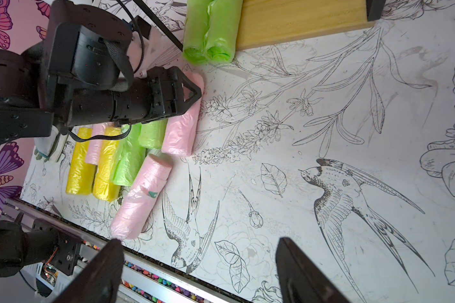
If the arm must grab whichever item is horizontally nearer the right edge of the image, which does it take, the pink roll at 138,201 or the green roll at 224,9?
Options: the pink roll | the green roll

the green roll

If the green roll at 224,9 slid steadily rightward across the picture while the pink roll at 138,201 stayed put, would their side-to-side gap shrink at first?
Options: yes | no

no

